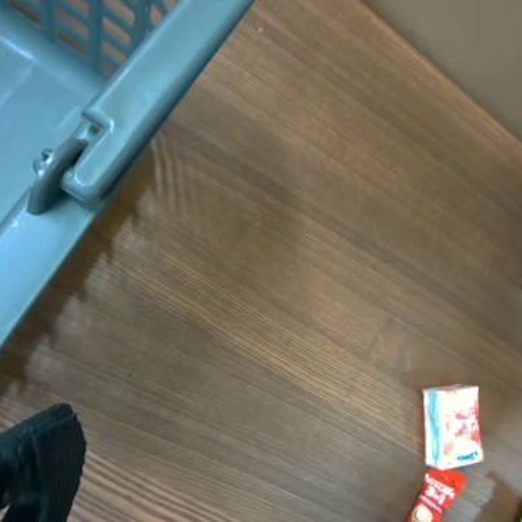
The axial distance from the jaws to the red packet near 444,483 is 9.4 inches.
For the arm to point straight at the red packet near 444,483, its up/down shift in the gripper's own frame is 12.4 inches down.
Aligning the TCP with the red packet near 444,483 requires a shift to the right.
